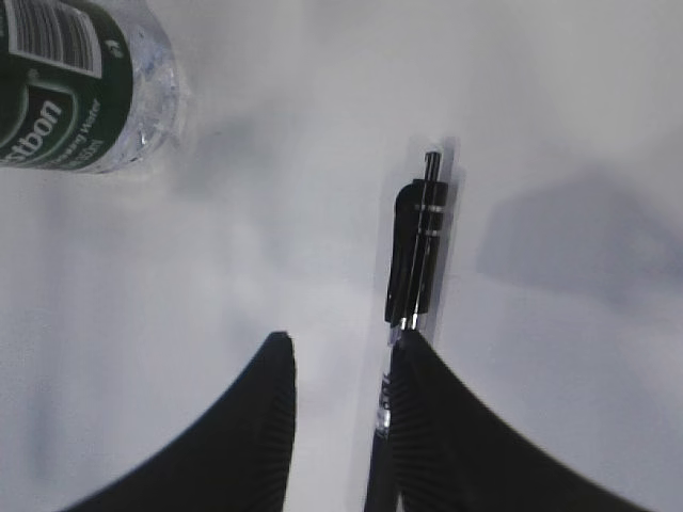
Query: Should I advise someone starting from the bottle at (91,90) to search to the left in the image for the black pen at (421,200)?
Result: no
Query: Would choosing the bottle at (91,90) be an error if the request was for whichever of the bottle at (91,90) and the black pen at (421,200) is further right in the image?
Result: yes
